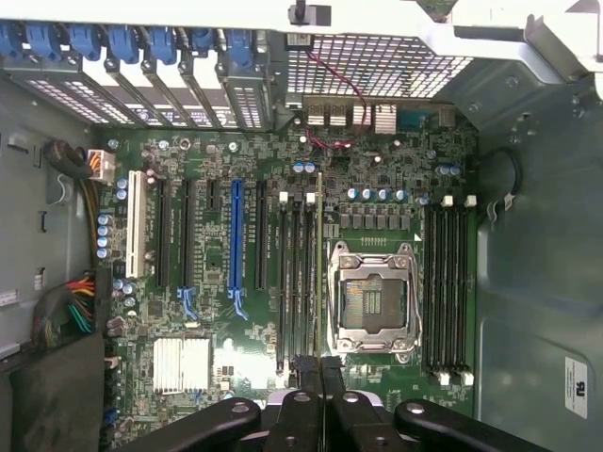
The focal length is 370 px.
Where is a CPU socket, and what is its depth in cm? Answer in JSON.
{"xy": [373, 306], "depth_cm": 31.4}
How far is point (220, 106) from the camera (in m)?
0.257
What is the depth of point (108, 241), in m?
0.304
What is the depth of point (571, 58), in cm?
17.9
